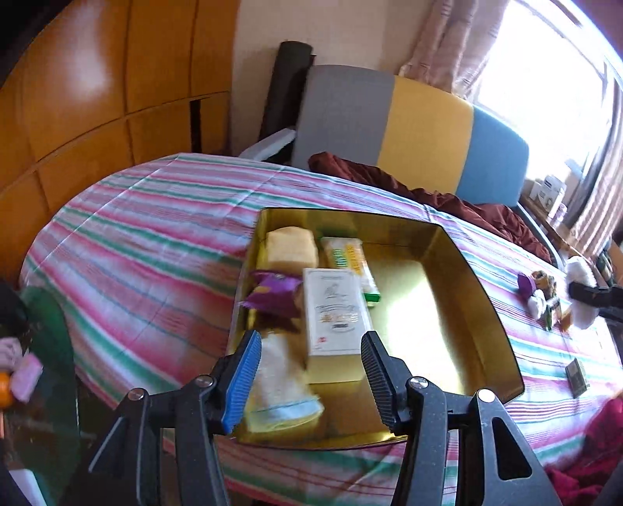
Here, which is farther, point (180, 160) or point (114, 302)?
point (180, 160)

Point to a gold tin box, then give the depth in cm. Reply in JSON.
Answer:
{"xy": [483, 295], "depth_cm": 23.5}

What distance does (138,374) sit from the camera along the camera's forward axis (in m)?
0.173

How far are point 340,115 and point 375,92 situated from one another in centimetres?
19.2

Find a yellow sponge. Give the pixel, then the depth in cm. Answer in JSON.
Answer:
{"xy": [290, 247], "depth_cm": 27.6}

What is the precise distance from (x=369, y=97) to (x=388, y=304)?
93.6 cm

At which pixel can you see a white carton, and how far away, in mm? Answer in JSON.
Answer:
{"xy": [334, 315], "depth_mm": 189}

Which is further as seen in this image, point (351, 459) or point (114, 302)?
point (114, 302)

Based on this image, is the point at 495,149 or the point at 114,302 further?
the point at 495,149

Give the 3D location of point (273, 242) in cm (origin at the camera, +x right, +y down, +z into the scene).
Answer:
(-4.3, -3.5, 28.0)

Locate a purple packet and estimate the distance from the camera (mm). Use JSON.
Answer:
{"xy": [272, 292], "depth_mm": 230}

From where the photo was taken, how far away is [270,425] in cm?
14.0

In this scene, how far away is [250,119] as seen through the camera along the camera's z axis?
115.4 centimetres

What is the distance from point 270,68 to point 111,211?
3.763 ft

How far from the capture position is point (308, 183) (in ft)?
1.596

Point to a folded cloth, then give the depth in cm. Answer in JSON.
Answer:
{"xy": [280, 385], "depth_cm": 15.4}

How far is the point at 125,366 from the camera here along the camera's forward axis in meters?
0.174

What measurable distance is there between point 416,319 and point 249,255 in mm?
206

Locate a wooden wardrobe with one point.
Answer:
(78, 97)

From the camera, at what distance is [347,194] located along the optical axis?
1.540ft

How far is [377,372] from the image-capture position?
8.7cm

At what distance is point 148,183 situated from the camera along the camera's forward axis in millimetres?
456

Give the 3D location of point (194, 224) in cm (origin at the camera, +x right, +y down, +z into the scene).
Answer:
(-18.6, -7.7, 34.9)
